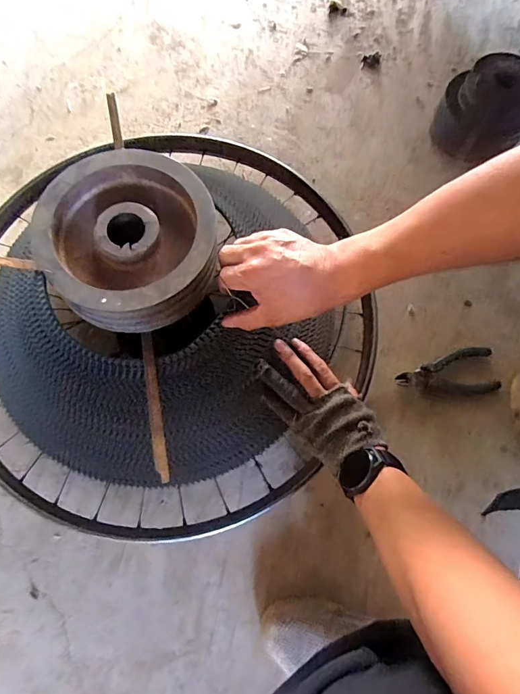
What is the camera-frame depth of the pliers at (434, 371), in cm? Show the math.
Opposite edges: (394, 380), (491, 356)
Actual size across the view ≈ 15.2 cm
Apparent size = √((491 − 394)² + (380 − 356)²) = 100 px
Focal length ≈ 400 px
Depth = focal length × actual size ÷ apparent size = 400 × 15.2 ÷ 100 = 60.8 cm
